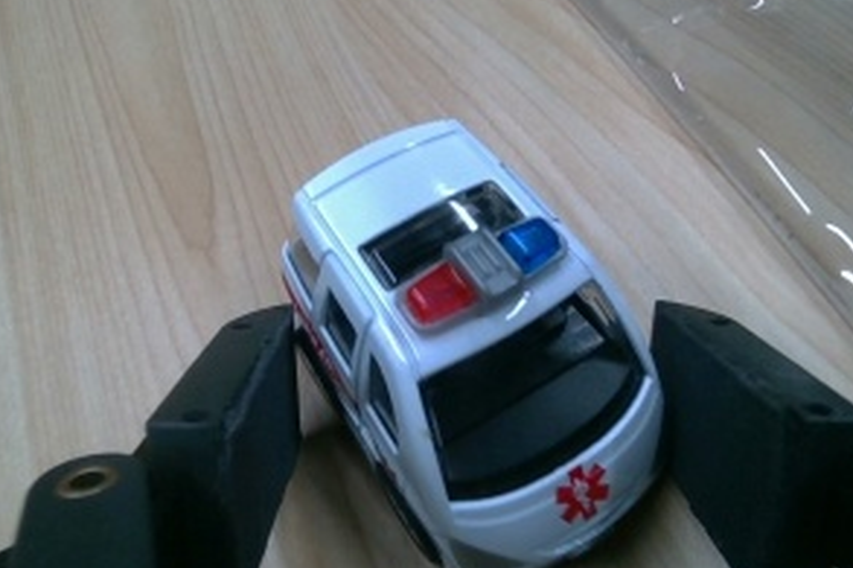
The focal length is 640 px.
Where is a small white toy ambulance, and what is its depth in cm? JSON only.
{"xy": [473, 345], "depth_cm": 7.4}
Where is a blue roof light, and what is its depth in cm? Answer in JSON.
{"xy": [534, 243], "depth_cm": 7.8}
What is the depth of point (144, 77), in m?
0.160
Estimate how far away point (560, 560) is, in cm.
9.7
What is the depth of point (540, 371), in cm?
7.7
